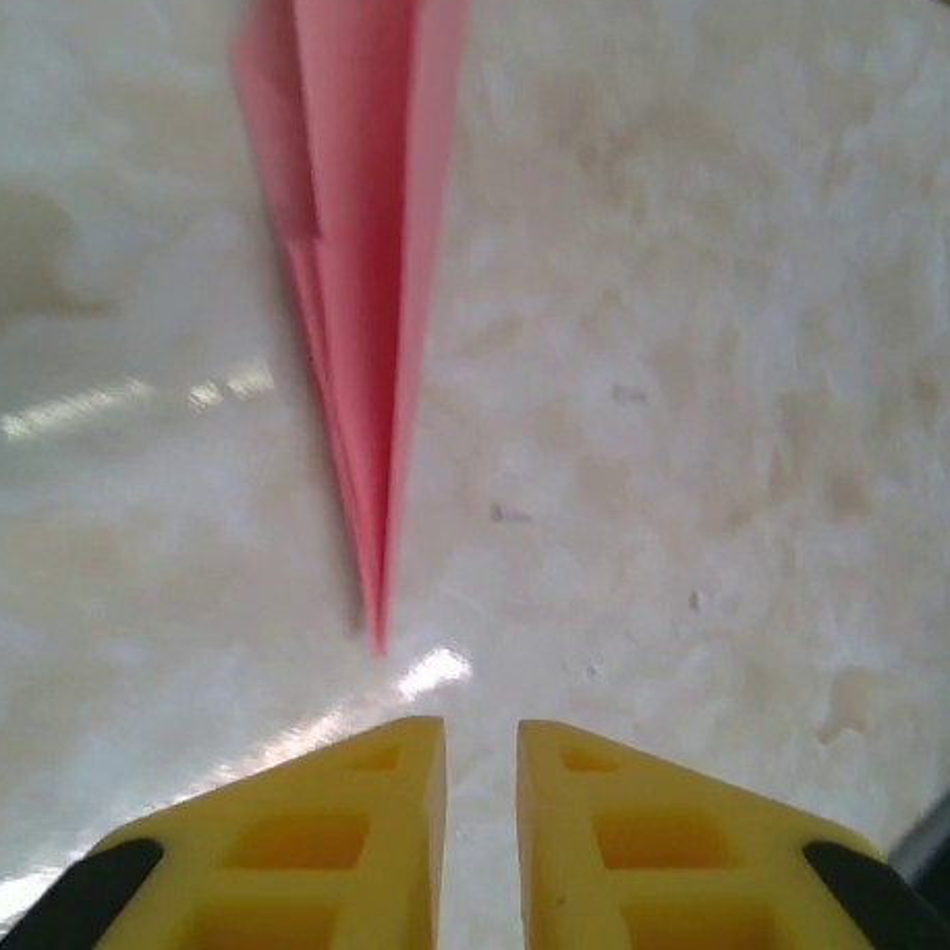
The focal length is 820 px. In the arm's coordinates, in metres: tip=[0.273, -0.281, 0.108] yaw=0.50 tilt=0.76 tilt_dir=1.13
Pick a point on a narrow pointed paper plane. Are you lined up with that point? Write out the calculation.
Narrow pointed paper plane: at (349, 48)
Spot straight below the gripper: (202, 611)
Offset right in the image: about 0.033 m
Offset up in the image: about 0.125 m
Image right, in the arm's axes = (cos(yaw), sin(yaw)) = (cos(0.50), sin(0.50)) = (0.878, 0.479)
Image up, in the arm's axes = (-sin(yaw), cos(yaw)) = (-0.479, 0.878)
Move = offset right * image right + offset up * image up = 0.033 * (0.878, 0.479) + 0.125 * (-0.479, 0.878) = (-0.031, 0.126) m
New position = tip + move = (0.273, -0.281) + (-0.031, 0.126) = (0.242, -0.155) m
Length of the move = sqrt((-0.031)^2 + 0.126^2) = 0.130 m
Lined up (within 0.02 m)? 0.130 >= 0.02, so no
